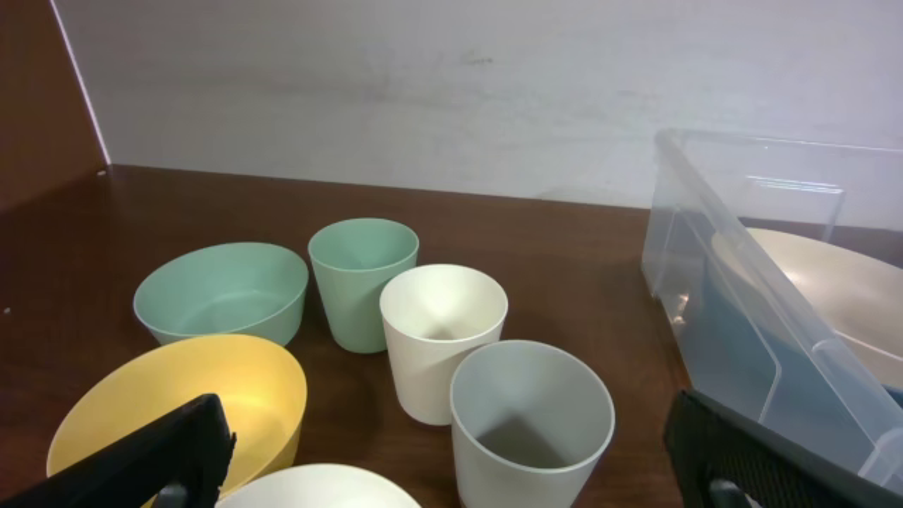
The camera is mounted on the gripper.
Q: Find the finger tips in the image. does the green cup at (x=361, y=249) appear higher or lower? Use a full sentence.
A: The green cup at (x=361, y=249) is higher in the image.
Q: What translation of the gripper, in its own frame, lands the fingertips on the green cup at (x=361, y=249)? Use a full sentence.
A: The TCP reaches the green cup at (x=361, y=249) after a tool-frame translation of 7.4 cm to the left, 8.7 cm down and 26.5 cm forward.
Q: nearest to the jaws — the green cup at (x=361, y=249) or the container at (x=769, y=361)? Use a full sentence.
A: In the comparison of the green cup at (x=361, y=249) and the container at (x=769, y=361), the gripper's nearest is the container.
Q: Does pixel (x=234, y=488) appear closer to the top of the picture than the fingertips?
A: No.
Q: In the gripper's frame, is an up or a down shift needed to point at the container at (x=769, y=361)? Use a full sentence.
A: To aim directly at the container at (x=769, y=361), the end effector must shift, in its own frame, down.
